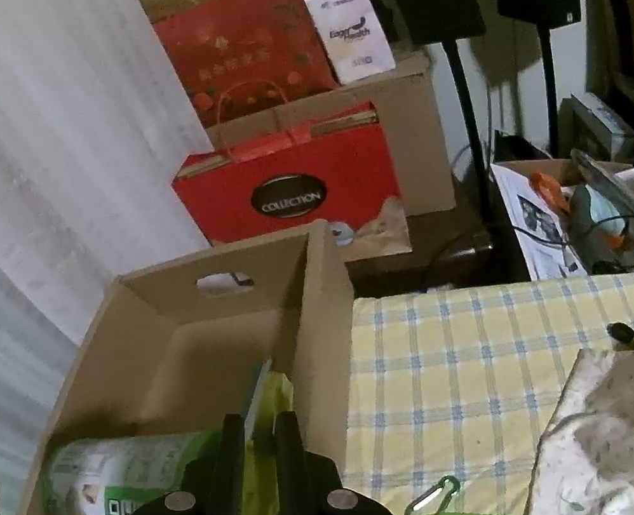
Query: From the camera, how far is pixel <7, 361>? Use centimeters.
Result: The depth is 29.9 cm.
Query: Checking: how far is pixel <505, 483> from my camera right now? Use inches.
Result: Roughly 8.3 in from the viewpoint.
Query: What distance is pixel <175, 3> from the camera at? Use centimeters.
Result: Looks like 46.0 cm.
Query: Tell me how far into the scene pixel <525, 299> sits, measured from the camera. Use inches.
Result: Estimated at 12.3 in.
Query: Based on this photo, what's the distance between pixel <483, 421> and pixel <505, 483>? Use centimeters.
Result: About 5.0 cm, straight-line.
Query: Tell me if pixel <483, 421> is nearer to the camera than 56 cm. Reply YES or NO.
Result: YES
